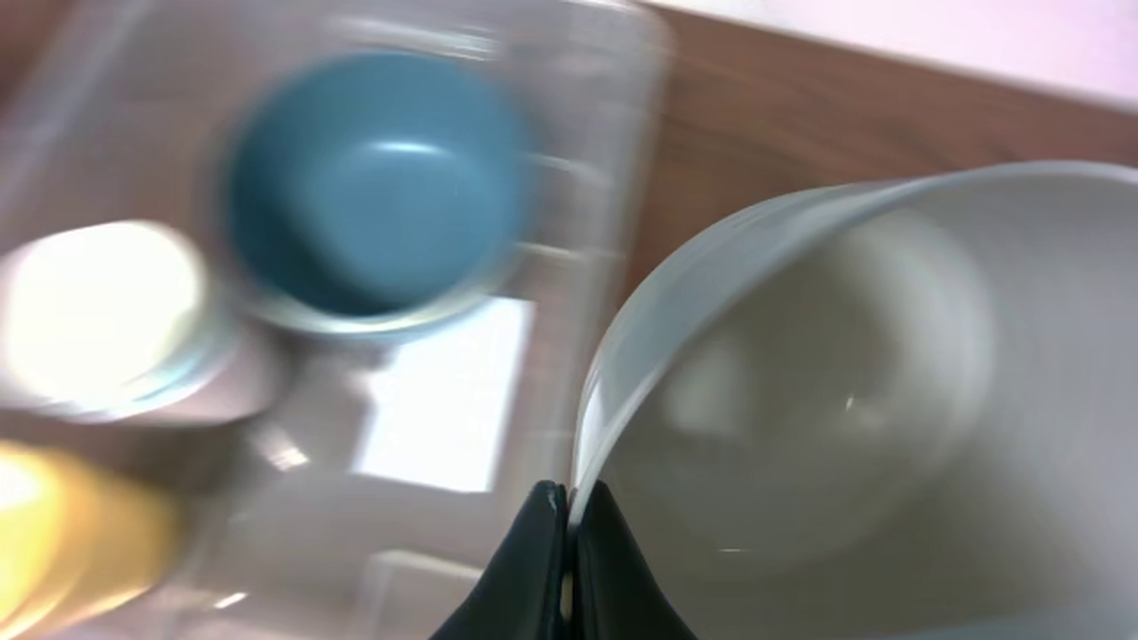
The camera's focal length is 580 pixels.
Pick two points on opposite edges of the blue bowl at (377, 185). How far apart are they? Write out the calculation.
True size ≈ 15.8 cm
Opposite edges: (226, 198), (526, 183)
Size in pixels = √((526 − 226)² + (198 − 183)²) = 300 px
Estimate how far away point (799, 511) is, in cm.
15.6
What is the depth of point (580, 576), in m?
0.065
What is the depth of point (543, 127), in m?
0.439
